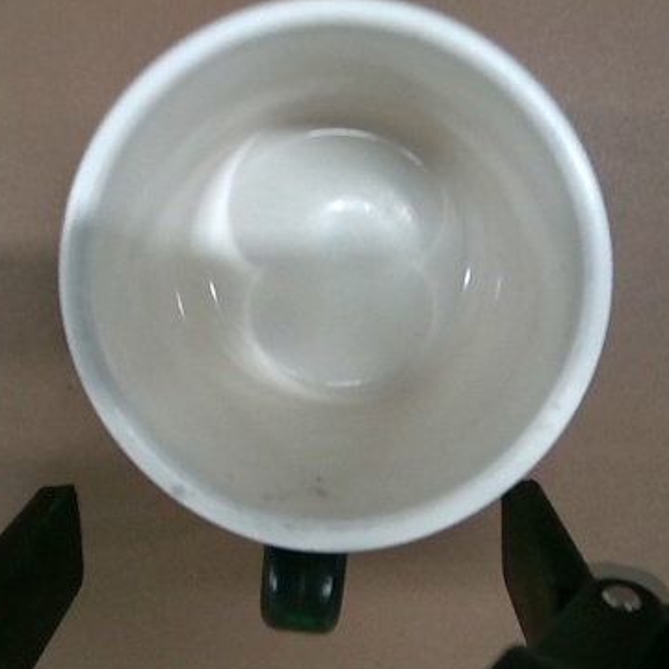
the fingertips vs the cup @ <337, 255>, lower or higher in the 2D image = lower
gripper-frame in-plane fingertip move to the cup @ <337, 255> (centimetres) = right: 1.1, then up: 5.0
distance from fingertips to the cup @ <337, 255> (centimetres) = 6.5
